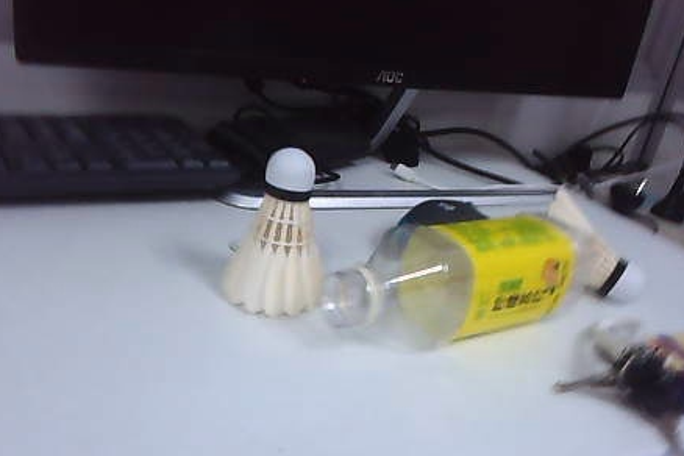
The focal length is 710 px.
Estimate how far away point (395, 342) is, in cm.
38.1
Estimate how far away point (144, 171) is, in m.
0.476
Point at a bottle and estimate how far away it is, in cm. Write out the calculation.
Pixel: (436, 285)
Endpoints: (449, 224), (459, 338)
Apparent size = sqrt((459 - 449)^2 + (338 - 224)^2) = 114 px
Physical size: about 6.2 cm
Depth = focal length * physical size / apparent size = 710 * 6.2 / 114 = 38.6 cm
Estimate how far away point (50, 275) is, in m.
0.382
